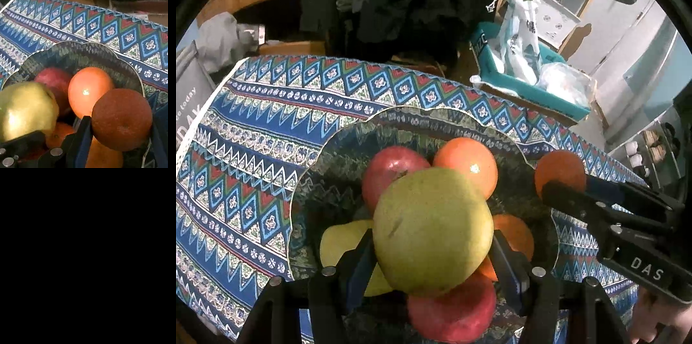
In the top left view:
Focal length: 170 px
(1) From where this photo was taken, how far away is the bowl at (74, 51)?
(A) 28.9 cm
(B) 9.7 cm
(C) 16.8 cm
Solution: (A) 28.9 cm
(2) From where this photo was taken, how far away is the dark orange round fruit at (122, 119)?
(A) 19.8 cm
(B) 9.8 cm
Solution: (B) 9.8 cm
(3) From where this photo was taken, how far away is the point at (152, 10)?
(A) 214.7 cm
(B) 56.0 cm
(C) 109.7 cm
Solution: (B) 56.0 cm
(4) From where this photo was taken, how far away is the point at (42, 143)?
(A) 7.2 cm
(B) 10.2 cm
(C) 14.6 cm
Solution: (C) 14.6 cm
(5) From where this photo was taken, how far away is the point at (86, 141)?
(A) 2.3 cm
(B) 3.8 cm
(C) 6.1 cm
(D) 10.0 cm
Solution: (D) 10.0 cm
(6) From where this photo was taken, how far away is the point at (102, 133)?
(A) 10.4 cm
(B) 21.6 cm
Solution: (A) 10.4 cm
